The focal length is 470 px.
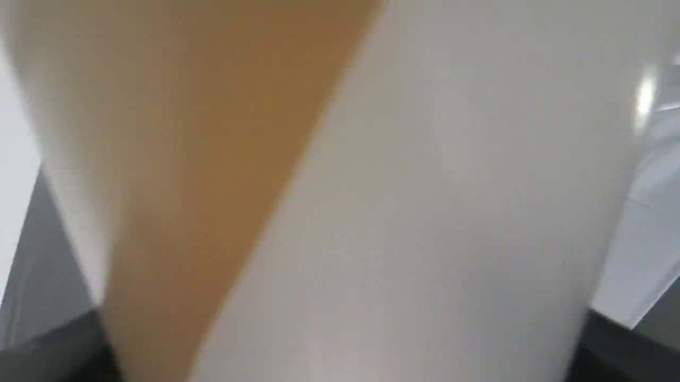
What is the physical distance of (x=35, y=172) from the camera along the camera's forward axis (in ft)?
1.377

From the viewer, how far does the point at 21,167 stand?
0.395 metres

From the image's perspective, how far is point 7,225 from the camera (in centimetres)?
42.2

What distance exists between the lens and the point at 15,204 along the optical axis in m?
0.416

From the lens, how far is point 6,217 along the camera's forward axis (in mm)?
413
